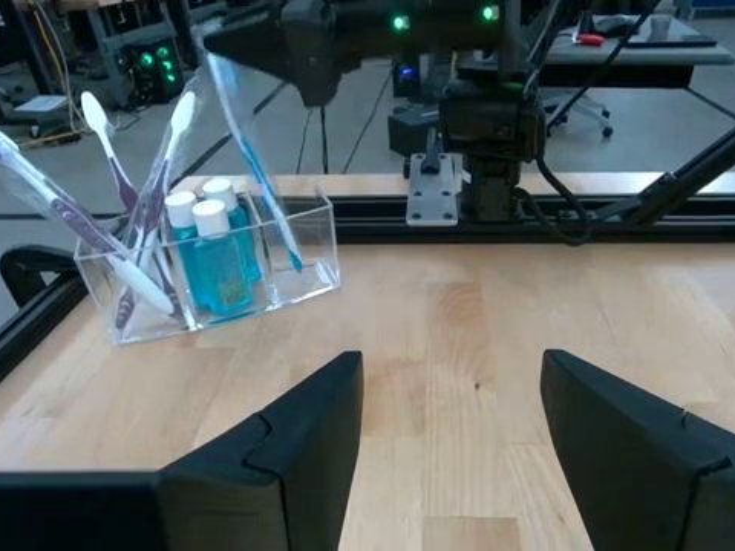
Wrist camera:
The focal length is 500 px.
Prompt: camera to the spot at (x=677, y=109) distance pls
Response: ~3.503 m

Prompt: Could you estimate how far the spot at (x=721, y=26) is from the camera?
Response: ~4.983 m

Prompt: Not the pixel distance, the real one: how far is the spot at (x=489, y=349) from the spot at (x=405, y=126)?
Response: ~2.675 m

